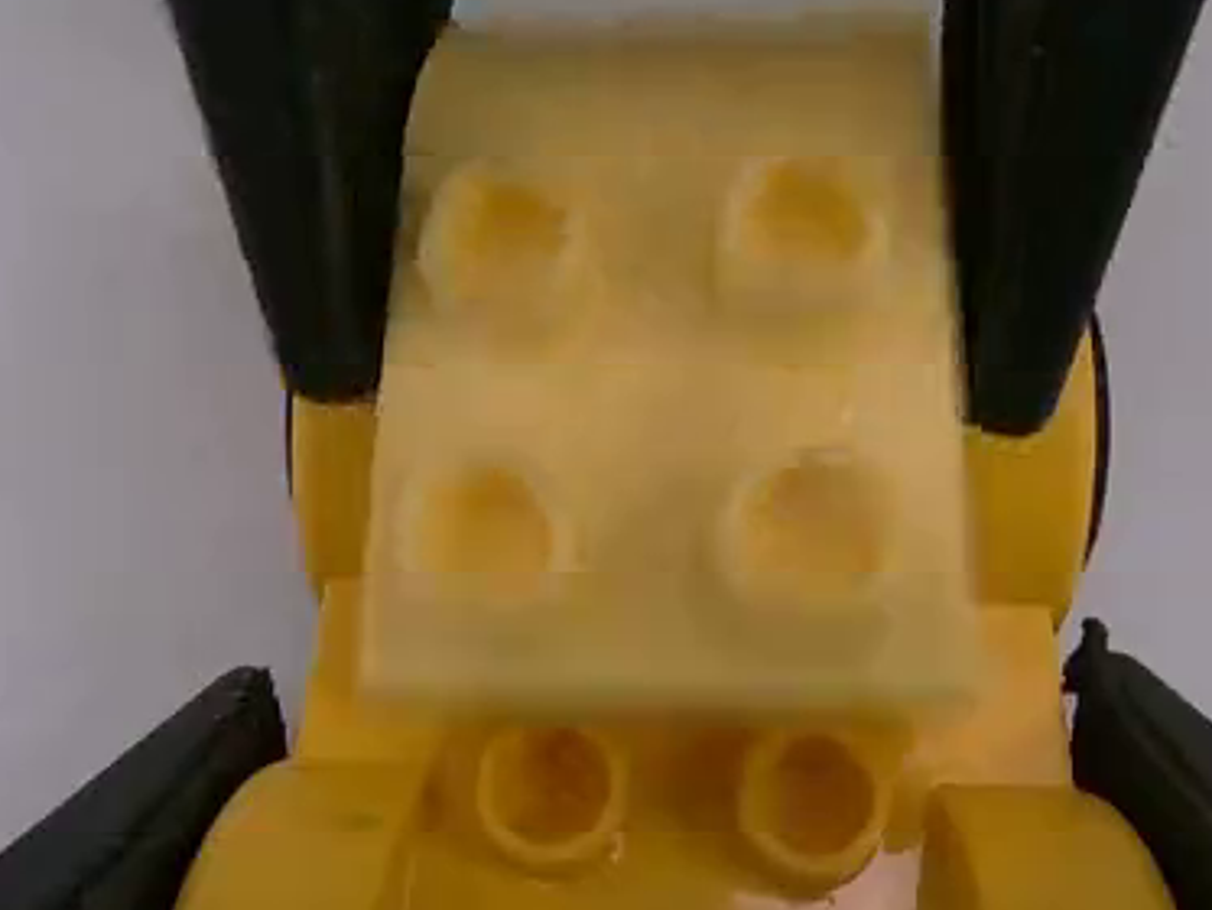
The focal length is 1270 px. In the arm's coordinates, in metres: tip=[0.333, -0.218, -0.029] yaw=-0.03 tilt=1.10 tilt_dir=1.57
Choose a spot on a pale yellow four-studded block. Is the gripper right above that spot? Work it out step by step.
Pale yellow four-studded block: at (674, 229)
Spot straight below the gripper: (677, 732)
Error right in the image ≈ 0.001 m
Error up in the image ≈ 0.021 m
Image right, in the arm's axes = (cos(yaw), sin(yaw)) = (cos(-0.03), sin(-0.03)) = (1.000, -0.030)
Image up, in the arm's axes = (-sin(yaw), cos(yaw)) = (0.030, 1.000)
Move = error right × image right + error up × image up = 0.001 × (1.000, -0.030) + 0.021 × (0.030, 1.000) = (0.002, 0.021) m
Goal = tip + move = (0.333, -0.218) + (0.002, 0.021) = (0.335, -0.197) m
Length of the move = √(0.002² + 0.021²) = 0.021 m
Lined up (within 0.02 m)? 0.021 ≥ 0.02, so no
